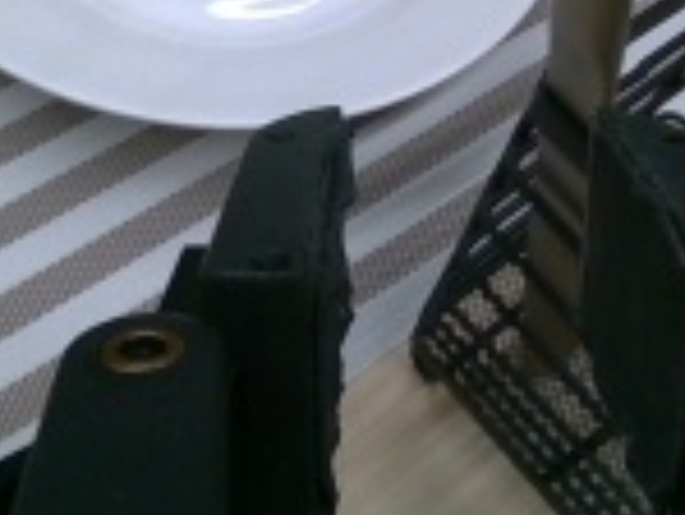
Judging from the image, how far is the surface at (379, 494) from the surface at (25, 379), in cm? Round it.
9 cm.
Determine the distance from the surface at (360, 425) to the surface at (80, 126). Give it in cm. Round it.
12 cm.
I'd like the distance from the camera to the surface at (360, 425). Give it in cm. Round it.
26 cm.
Using depth, how far is the surface at (94, 200) from the surface at (466, 508), in cm? Round it.
13 cm.
How much distance separates the camera from the surface at (25, 379), in cm? Round it.
25 cm.
Give me the depth of the surface at (80, 126). Give it in cm. Round it.
29 cm.
